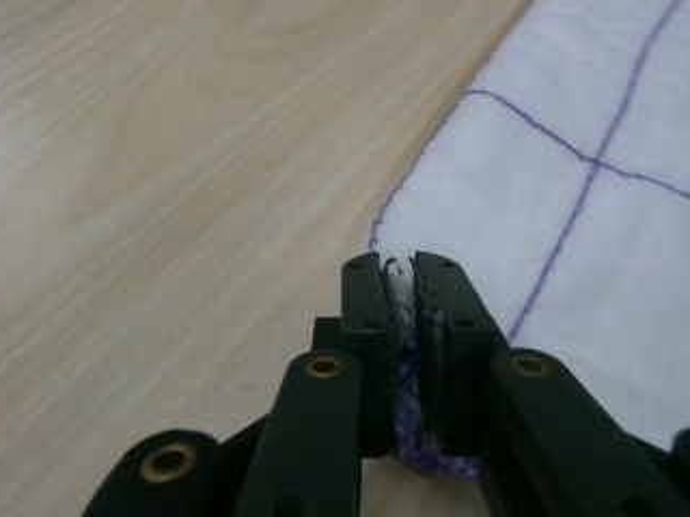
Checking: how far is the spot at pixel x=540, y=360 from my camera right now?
6.8 cm or so.
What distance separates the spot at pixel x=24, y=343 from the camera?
It's 11.6 cm away.
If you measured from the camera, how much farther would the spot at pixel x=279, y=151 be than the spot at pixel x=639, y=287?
Looks like 4.0 cm.
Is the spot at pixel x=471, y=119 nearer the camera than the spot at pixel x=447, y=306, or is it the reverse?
Should be the spot at pixel x=447, y=306.
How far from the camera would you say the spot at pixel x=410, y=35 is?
Maybe 16.7 cm.
